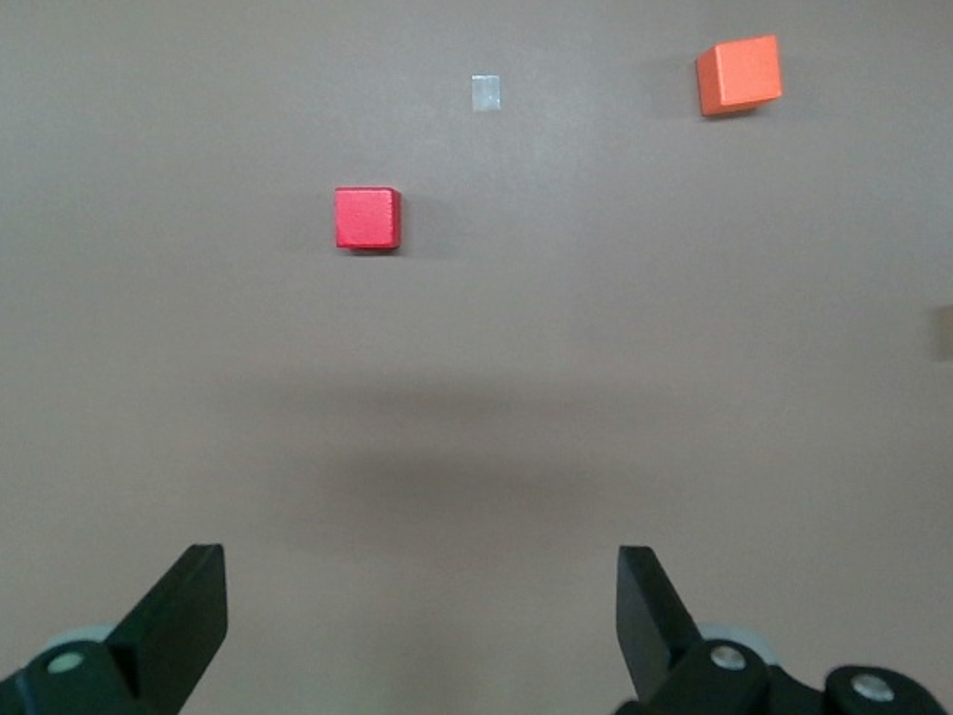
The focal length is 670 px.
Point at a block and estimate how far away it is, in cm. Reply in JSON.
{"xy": [737, 71], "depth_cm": 52.9}
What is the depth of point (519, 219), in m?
0.59
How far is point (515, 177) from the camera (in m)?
0.59
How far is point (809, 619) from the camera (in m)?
0.63
